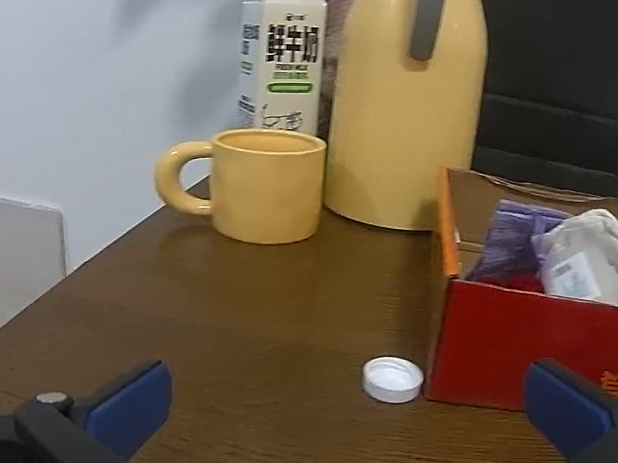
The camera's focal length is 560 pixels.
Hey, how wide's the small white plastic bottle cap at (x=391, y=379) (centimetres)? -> 3.0 centimetres
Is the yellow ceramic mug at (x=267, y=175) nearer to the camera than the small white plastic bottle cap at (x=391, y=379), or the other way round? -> the small white plastic bottle cap
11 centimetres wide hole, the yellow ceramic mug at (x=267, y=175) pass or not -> no
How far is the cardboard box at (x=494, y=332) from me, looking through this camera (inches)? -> 9.8 inches
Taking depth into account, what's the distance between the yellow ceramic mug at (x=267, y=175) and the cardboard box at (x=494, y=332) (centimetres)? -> 23.1 centimetres
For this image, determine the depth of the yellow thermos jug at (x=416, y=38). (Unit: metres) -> 0.423 metres
